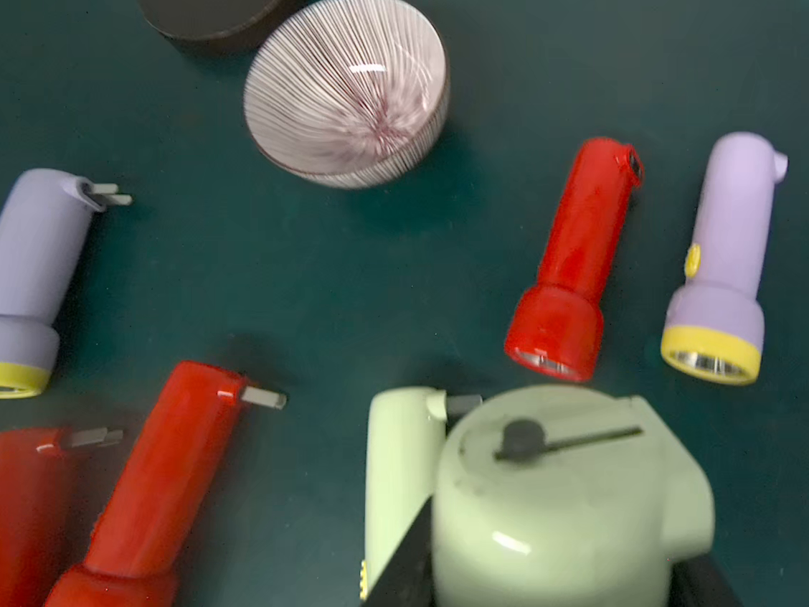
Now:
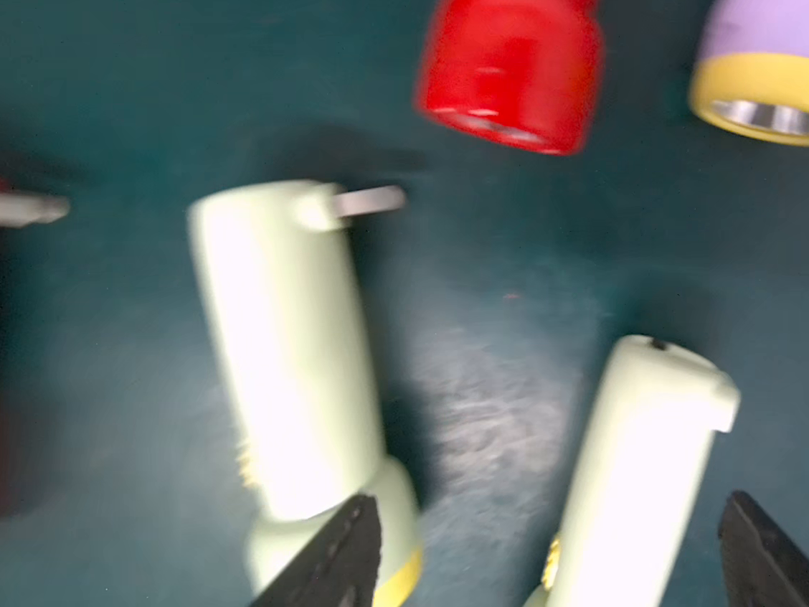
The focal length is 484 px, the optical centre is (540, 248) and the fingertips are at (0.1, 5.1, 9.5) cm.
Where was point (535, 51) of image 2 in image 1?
[568, 322]
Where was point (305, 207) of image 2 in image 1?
[432, 402]
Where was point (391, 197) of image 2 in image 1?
[477, 402]
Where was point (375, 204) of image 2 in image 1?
[467, 406]
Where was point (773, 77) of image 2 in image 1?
[705, 340]
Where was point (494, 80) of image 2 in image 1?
[545, 337]
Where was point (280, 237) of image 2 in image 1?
[415, 419]
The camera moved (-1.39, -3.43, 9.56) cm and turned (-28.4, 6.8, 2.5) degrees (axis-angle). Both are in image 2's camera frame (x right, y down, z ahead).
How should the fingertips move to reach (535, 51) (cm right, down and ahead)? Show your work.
In image 1: (568, 322)
Lens distortion: small
Without the rotation = (568, 322) rotated by (28.4, -6.8, -2.5) degrees = (507, 74)
Disparity in x = 507 − 535 = -28 px
Pixels from centre = 507 − 540 = -33 px
Depth = (focal length × move right − pixels from centre × move ahead) ÷ disparity = (484 × (-1.39) − (-33) × 9.56) ÷ (-28) = (-672.76 − (-315.48)) ÷ (-28) = -357.28 ÷ (-28) = 12.8 cm
Right of the camera ≈ -0.1 cm
Down from the camera ≈ -4.9 cm
From the fingertips = (right, down, depth) − fingertips = (-0.1, -4.9, 12.8) − (0.1, 5.1, 9.5) = (-0.2, -10.0, 3.3) cm
Between the fingers? no
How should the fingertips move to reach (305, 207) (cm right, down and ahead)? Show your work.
In image 1: (432, 402)
Lens distortion: small
Without the rotation = (432, 402) rotated by (28.4, -6.8, -2.5) degrees = (375, 163)
Disparity in x = 375 − 305 = 70 px
Pixels from centre = 375 − 540 = -165 px
Depth = (focal length × move right − pixels from centre × move ahead) ÷ disparity = (484 × (-1.39) − (-165) × 9.56) ÷ 70 = (-672.76 − (-1577.4)) ÷ 70 = 904.64 ÷ 70 = 12.9 cm
Right of the camera = (x − centre x) × depth ÷ focal length = (305 − 540) × 12.9 ÷ 484 = -6.3 cm
Down from the camera = (y − centre y) × depth ÷ focal length = (207 − 248) × 12.9 ÷ 484 = -1.1 cm
From the fingertips = (right, down, depth) − fingertips = (-6.3, -1.1, 12.9) − (0.1, 5.1, 9.5) = (-6.4, -6.2, 3.4) cm
Between the fingers? no
